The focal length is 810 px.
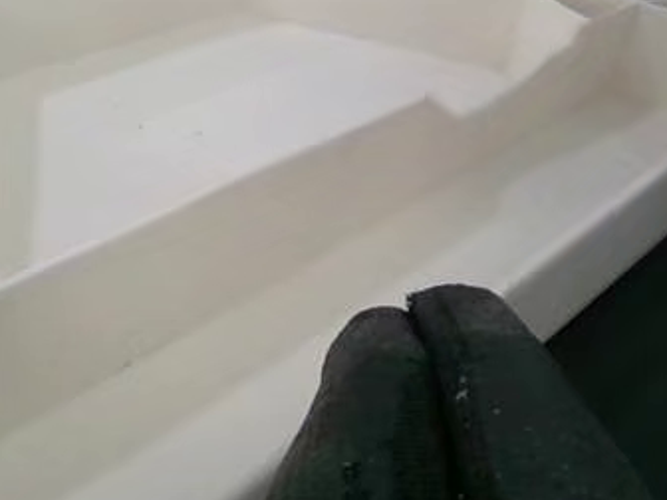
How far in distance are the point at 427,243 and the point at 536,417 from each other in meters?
0.115

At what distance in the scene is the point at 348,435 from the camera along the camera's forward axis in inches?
2.74

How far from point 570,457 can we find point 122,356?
0.315 feet

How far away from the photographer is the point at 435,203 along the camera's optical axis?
0.193 metres

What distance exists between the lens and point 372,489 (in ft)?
0.207

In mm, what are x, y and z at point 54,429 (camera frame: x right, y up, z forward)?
(-45, -29, 134)

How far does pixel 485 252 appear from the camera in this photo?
183 millimetres

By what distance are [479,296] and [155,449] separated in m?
0.068

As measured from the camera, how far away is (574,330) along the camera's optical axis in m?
0.186

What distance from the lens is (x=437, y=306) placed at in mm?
89

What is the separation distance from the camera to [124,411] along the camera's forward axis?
0.451 feet

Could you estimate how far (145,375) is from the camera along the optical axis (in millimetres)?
143

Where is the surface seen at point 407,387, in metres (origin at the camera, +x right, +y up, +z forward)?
(0.007, -0.013, 0.074)

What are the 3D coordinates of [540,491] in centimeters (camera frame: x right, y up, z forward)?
(1.6, -1.8, 6.0)

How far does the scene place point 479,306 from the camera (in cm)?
8.7
